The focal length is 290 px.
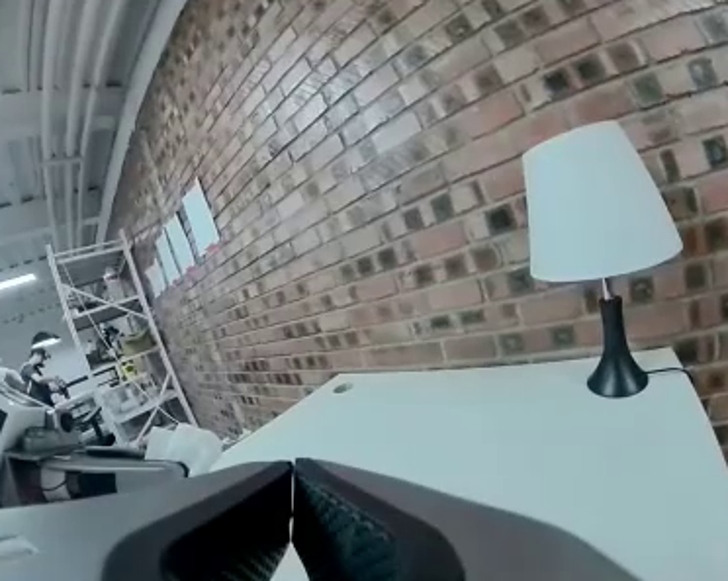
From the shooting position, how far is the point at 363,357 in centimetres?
83.2

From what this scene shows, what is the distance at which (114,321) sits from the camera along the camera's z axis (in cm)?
200.0

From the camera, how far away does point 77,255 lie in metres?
1.56

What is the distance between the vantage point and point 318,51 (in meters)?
0.65

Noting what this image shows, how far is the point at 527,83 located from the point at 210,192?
3.584 ft

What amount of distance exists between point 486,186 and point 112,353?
255.4 cm

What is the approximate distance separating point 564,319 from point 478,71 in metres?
0.48

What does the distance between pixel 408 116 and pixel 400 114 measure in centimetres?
1.9

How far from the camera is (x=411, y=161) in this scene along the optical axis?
0.62m

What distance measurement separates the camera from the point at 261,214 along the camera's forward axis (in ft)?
3.04

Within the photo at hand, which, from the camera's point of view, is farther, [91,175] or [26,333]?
[26,333]

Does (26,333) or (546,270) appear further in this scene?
(26,333)

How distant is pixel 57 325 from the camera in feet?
9.20

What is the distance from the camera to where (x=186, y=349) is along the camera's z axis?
65.96 inches

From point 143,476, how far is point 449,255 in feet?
2.04

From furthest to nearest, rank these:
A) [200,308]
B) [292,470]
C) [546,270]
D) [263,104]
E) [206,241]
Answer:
1. [200,308]
2. [206,241]
3. [263,104]
4. [546,270]
5. [292,470]

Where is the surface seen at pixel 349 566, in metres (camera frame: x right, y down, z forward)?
(0.000, 0.079, 0.066)

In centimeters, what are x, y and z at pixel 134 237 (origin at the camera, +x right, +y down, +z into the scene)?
(-172.7, -45.2, 181.0)

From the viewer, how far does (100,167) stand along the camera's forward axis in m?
2.12

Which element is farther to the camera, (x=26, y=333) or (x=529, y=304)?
(x=26, y=333)

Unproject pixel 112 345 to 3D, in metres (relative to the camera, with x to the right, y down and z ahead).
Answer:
(-1.953, 0.407, 1.746)

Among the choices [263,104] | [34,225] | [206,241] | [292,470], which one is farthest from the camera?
[34,225]

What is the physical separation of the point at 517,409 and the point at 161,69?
187.6cm
